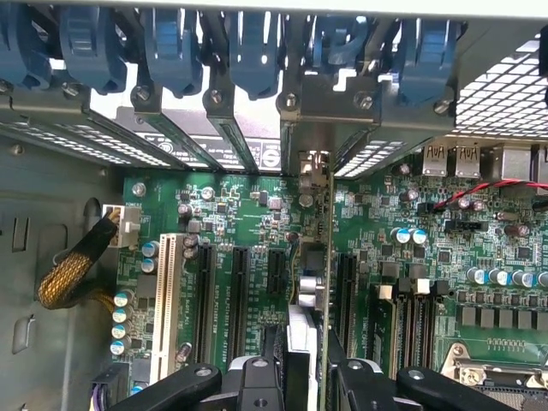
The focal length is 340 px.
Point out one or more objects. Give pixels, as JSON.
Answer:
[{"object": "gpu", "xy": [318, 282]}]

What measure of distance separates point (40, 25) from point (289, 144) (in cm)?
7.8

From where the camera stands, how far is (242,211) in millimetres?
202

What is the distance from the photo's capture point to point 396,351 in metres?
0.193

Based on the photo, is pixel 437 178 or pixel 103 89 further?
pixel 437 178

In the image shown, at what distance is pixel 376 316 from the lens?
0.623ft

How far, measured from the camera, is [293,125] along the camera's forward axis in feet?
0.319

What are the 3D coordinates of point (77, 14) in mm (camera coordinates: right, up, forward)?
(-45, 45, 77)

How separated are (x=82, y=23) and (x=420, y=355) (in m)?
0.215

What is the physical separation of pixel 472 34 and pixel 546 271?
0.593 feet

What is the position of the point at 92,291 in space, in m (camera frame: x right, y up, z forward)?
(-0.099, -0.045, 0.183)

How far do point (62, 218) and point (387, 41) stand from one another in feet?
0.523

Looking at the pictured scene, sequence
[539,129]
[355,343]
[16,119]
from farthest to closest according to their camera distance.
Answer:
1. [355,343]
2. [539,129]
3. [16,119]

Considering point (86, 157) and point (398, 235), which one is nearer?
point (86, 157)

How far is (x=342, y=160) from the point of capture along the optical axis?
0.464 feet

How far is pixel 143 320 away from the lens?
19.9 cm

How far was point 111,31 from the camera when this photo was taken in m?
0.082

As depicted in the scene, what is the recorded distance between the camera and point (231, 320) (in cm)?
19.8
